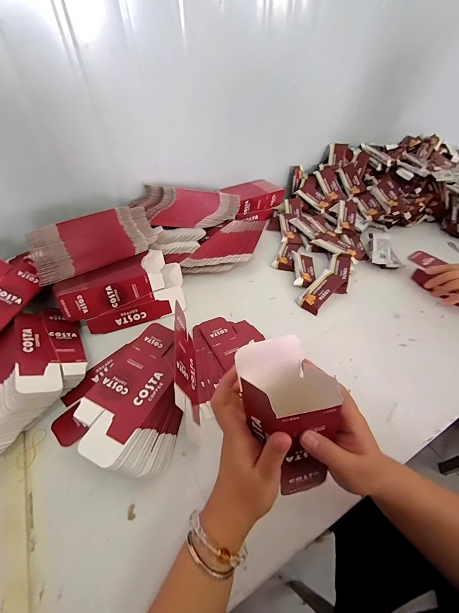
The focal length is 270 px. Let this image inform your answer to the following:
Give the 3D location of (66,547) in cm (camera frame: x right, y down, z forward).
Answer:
(-19.2, 28.3, 32.5)

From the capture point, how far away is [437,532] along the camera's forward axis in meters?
0.29

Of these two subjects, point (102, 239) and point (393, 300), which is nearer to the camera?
point (102, 239)

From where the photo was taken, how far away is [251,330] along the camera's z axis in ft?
1.72

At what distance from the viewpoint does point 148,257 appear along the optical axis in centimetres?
56.2

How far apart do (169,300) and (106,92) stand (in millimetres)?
430

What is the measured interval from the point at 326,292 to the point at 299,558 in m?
0.86

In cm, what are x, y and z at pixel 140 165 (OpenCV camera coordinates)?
(-21.5, -33.9, 65.4)

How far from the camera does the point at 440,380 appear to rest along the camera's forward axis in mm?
461

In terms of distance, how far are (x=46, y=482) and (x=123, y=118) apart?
0.67 meters

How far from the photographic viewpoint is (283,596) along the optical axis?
0.81 metres

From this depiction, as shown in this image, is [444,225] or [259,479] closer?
[259,479]

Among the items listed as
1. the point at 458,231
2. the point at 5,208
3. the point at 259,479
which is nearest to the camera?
the point at 259,479

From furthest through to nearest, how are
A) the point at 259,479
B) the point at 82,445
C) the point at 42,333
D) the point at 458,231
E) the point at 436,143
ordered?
the point at 436,143 → the point at 458,231 → the point at 42,333 → the point at 82,445 → the point at 259,479

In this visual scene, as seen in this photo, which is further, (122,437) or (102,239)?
(102,239)

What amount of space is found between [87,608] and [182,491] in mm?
135

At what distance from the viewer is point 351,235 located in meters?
0.77

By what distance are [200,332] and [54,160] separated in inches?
18.05

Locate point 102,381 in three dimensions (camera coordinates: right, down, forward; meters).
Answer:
(-0.191, 0.111, 0.412)

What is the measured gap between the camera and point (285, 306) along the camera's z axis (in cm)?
58.2

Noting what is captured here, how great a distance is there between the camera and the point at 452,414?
1.369 feet

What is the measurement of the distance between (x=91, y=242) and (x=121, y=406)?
30.0cm

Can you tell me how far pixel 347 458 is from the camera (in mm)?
241
